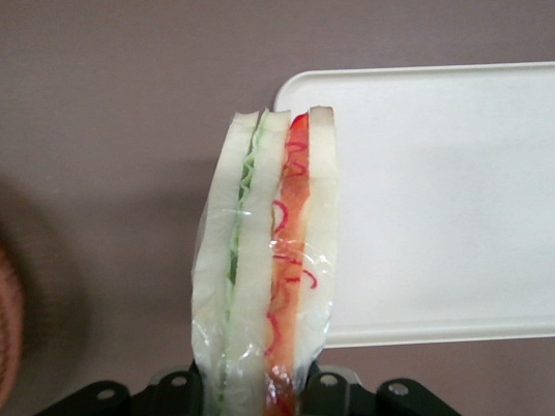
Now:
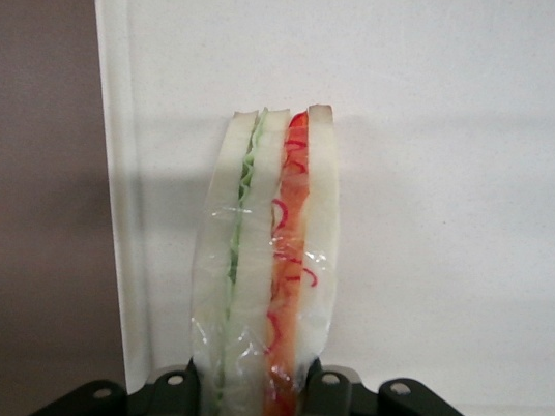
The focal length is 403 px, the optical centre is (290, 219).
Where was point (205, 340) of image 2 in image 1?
moved
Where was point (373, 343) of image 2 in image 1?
[422, 287]
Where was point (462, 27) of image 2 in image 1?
[463, 111]
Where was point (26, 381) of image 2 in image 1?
hidden
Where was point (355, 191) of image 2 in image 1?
[409, 201]
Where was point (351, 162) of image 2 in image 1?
[406, 186]
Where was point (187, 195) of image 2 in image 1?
hidden
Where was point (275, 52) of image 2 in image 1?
[364, 129]
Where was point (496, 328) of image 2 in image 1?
[491, 273]
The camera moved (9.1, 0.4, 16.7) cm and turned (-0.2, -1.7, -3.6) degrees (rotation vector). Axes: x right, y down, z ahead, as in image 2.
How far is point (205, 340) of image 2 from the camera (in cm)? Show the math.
Match in image 1: it moved, so can't triangulate
Estimated depth ~ 12.5 cm
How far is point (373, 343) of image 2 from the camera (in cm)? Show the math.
Match in image 1: (422, 287)
Lens distortion: small
Corrected for the turn = (422, 287) rotated by (0.2, 1.7, 3.6) degrees = (431, 295)
Disparity in x = 431 - 373 = 58 px
Pixels from centre = 431 - 290 = 141 px
Depth = (focal length * move right - pixels from centre * move ahead) / disparity = (403 * 9.1 - 141 * 16.7) / 58 = (3667.3 - 2354.7) / 58 = 1312.6 / 58 = 22.6 cm
